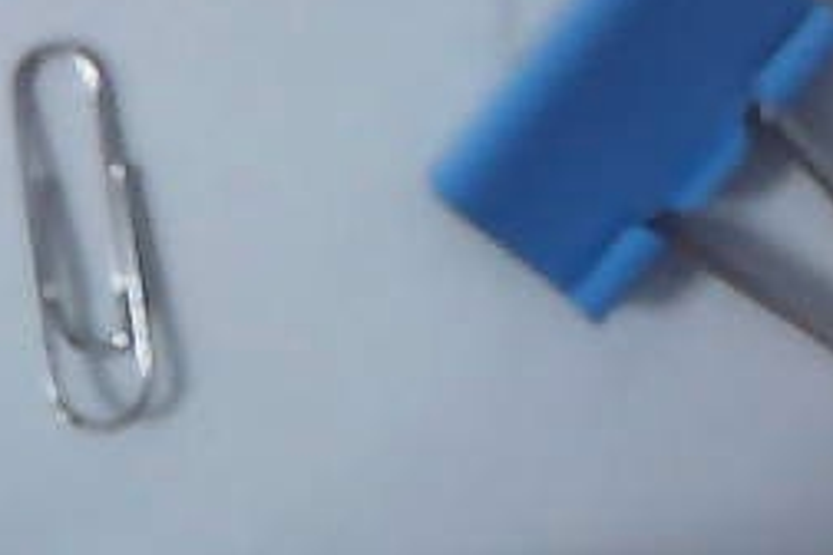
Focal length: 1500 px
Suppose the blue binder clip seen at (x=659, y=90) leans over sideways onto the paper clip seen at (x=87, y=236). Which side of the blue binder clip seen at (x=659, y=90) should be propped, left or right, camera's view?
Left.
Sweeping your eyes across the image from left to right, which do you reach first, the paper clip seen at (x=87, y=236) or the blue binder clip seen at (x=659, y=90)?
The paper clip.
